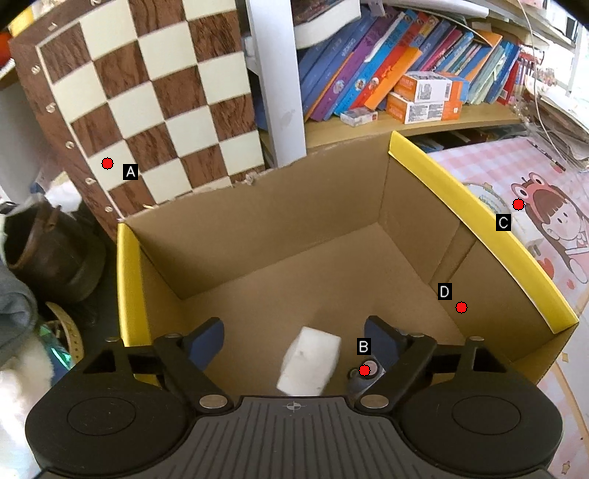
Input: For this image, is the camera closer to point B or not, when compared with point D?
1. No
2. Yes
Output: 2
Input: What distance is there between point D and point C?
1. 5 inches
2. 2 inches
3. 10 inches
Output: 3
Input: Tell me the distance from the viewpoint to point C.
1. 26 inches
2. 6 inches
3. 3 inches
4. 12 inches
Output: 4
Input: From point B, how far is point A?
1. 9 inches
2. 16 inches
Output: 1
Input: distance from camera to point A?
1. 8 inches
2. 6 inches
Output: 2
